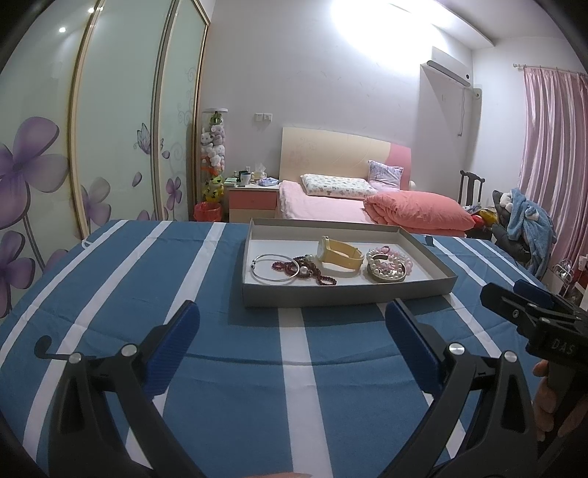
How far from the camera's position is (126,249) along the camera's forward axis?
337 millimetres

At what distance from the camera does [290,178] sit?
7.273 ft

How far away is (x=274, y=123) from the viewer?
6.699 ft

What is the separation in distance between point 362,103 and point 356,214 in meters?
1.372

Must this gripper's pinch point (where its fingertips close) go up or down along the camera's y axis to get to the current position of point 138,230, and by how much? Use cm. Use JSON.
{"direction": "up", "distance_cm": 5.6}

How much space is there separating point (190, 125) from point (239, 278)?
2.105 meters

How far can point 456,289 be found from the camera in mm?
316

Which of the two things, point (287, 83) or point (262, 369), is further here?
point (287, 83)

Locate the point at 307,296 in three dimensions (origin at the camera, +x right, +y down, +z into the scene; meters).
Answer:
(0.017, 0.066, 0.259)

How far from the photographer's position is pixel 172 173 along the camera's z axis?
62.68 inches

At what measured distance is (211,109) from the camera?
1799 mm

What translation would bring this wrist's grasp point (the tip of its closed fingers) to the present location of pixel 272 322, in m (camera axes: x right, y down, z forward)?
(-0.023, 0.058, 0.111)

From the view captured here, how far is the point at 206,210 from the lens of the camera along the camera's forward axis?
2017 millimetres

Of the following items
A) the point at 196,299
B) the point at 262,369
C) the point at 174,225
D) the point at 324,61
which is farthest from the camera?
the point at 324,61

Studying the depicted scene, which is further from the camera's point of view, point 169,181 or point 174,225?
point 169,181

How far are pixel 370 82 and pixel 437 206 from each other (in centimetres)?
163.6

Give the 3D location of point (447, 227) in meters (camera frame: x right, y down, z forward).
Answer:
(1.009, -0.082, 1.226)

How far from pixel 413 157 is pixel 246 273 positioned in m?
2.718

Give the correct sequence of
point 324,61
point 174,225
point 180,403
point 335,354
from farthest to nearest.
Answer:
point 324,61
point 174,225
point 335,354
point 180,403

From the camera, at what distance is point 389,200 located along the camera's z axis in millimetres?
1319

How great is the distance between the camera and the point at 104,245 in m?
0.334

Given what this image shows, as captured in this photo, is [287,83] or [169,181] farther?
[287,83]

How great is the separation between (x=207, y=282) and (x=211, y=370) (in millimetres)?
140

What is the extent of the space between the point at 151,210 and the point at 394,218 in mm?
1586

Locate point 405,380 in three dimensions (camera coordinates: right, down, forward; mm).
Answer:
(112, 140, 172)

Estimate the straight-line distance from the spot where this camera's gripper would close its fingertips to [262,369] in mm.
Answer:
104

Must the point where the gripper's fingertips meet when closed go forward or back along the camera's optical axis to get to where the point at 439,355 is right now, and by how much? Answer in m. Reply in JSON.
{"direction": "back", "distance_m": 0.073}
